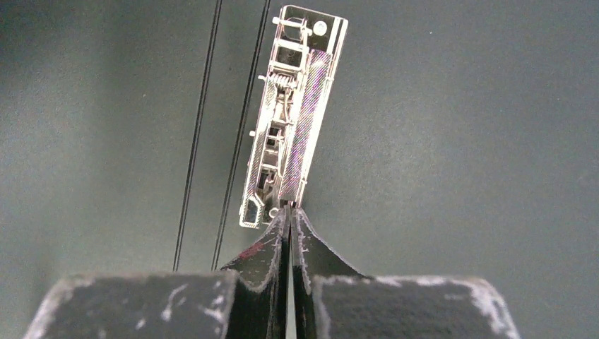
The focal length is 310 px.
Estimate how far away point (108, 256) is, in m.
0.158
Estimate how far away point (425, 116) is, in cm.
14.5
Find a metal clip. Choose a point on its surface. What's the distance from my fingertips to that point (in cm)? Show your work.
Where the fingertips would meet: pixel (291, 213), depth ~ 14.9 cm
Metal clip: pixel (311, 31), depth ~ 13.2 cm
Ahead = object depth - fingertip depth = 13.2 - 14.9 = -1.7 cm
Right of the fingertips ~ 0.9 cm
Down from the fingertips ~ -8.1 cm
Straight-line distance = sqrt(ahead**2 + right**2 + down**2) = sqrt((-1.7)**2 + 0.9**2 + (-8.1)**2) = 8.3 cm
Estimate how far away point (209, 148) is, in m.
0.145
